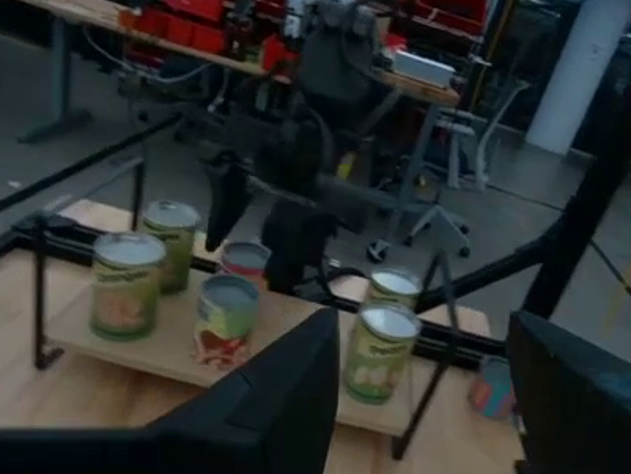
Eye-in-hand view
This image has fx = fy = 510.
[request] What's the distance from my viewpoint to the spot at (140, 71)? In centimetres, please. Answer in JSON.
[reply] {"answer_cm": 367.2}
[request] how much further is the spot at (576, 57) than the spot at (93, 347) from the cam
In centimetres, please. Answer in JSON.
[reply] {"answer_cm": 414.8}
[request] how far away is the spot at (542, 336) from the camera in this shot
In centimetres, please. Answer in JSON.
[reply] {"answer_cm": 8.6}
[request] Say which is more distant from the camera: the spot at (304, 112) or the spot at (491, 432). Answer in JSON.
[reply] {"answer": "spot at (491, 432)"}
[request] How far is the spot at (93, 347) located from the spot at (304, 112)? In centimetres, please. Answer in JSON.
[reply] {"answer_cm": 33.1}
